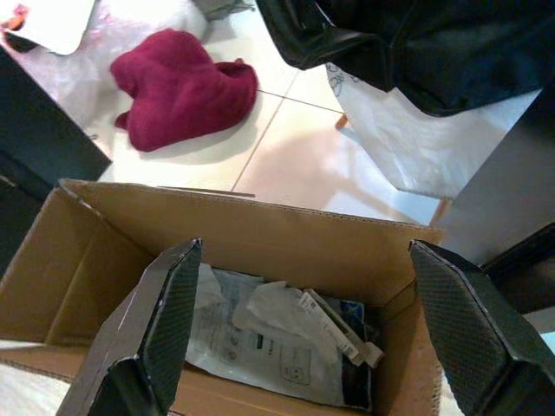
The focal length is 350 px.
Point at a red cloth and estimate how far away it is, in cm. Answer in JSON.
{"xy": [182, 87], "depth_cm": 85.9}
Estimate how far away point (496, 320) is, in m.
0.073
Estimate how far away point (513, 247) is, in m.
0.235
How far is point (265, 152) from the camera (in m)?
0.929
